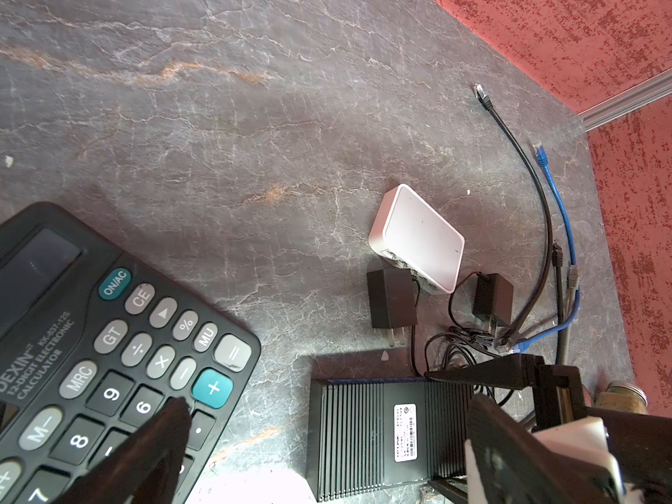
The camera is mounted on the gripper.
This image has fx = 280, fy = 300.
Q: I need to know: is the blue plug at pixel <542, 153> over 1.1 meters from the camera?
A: No
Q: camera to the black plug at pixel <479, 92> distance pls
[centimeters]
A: About 42.8 centimeters
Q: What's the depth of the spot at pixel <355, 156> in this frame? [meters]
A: About 0.291 meters
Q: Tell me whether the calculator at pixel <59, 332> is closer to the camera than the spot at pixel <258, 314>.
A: Yes
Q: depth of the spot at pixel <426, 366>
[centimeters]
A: About 28.8 centimeters
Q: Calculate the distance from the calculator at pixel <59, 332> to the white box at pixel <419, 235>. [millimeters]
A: About 269 millimeters
